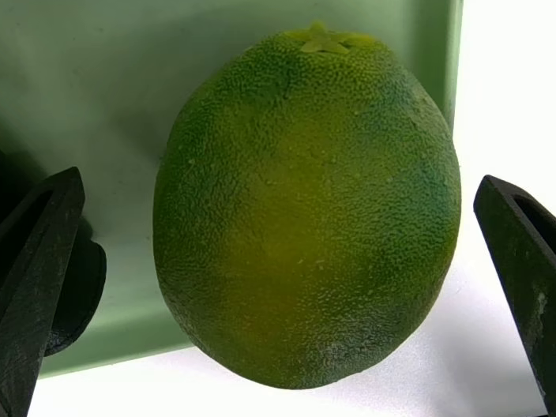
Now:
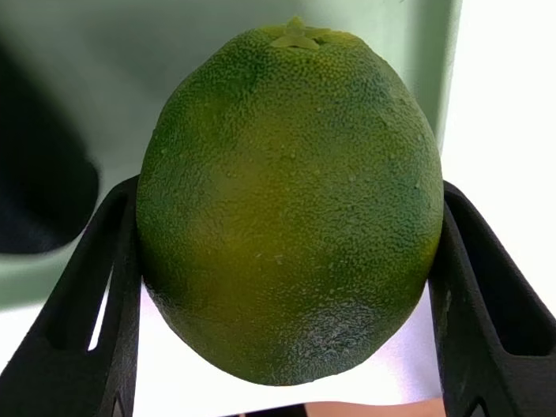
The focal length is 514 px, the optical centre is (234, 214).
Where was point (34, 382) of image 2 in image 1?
on the gripper
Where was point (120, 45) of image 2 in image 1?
[115, 142]
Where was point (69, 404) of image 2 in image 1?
on the gripper
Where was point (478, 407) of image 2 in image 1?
on the gripper
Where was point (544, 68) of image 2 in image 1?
[546, 133]
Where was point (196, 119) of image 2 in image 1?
moved
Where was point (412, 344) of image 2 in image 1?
[429, 387]
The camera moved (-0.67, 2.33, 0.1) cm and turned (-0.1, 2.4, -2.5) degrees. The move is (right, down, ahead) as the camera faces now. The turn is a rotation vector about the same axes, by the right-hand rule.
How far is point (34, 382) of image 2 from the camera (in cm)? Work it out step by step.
Match in image 1: it moves with the camera, so can't triangulate
Depth by eye ≈ 7.6 cm
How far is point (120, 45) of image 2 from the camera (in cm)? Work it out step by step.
Match in image 1: (115, 142)
Lens distortion: small
Without the rotation = (115, 142) rotated by (0.1, -2.4, 2.5) degrees = (95, 135)
Shift in y = 135 - 45 = 90 px
Pixels from centre = 135 - 214 = -79 px
Depth = (focal length × move down - pixels from centre × move ahead) / shift = (514 × 2.33 - (-79) × 0.1) / 90 = (1197.62 - (-7.9)) / 90 = 1205.52 / 90 = 13.4 cm
